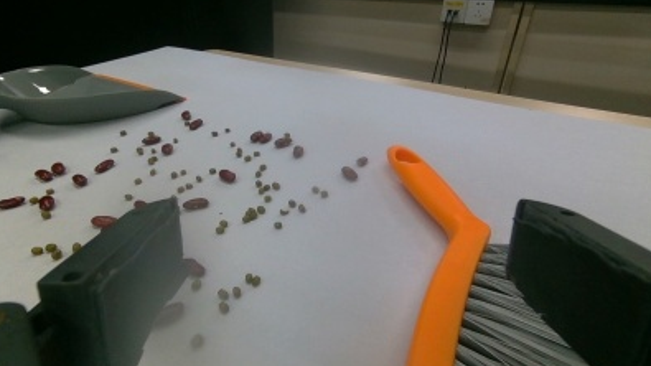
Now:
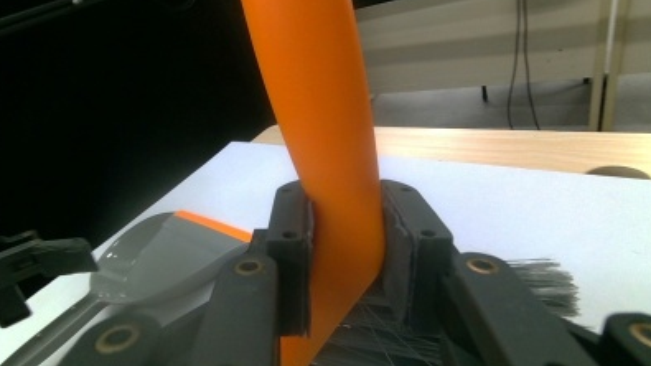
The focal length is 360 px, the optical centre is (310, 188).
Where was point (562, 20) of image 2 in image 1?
[471, 62]
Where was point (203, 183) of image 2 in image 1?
[130, 65]
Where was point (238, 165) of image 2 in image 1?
[171, 61]
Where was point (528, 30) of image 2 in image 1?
[445, 61]
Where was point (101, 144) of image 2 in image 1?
[6, 20]
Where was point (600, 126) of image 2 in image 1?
hidden
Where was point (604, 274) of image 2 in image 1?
[464, 138]
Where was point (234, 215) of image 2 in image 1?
[161, 85]
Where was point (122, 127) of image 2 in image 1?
[38, 14]
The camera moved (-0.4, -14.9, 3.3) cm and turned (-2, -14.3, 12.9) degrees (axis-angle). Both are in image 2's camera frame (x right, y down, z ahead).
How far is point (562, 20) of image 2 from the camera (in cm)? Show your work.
Match in image 1: (471, 62)
Lens distortion: small
With the camera's turn undone = (471, 62) rotated by (2, 14.3, -12.9) degrees = (556, -22)
Shift in y = -22 − 20 = -42 px
Pixels from centre = -22 − 188 = -210 px
Depth = (focal length × move down − pixels from centre × move ahead) ÷ shift = (360 × (-14.9) − (-210) × 3.3) ÷ (-42) = (-5364 − (-693)) ÷ (-42) = -4671 ÷ (-42) = 111.2 cm
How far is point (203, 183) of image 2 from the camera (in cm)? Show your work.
Match in image 1: (130, 65)
Lens distortion: small
With the camera's turn undone = (130, 65) rotated by (2, 14.3, -12.9) degrees = (208, 93)
Shift in y = 93 − 183 = -90 px
Pixels from centre = 93 − 188 = -95 px
Depth = (focal length × move down − pixels from centre × move ahead) ÷ shift = (360 × (-14.9) − (-95) × 3.3) ÷ (-90) = (-5364 − (-313.5)) ÷ (-90) = -5050.5 ÷ (-90) = 56.1 cm
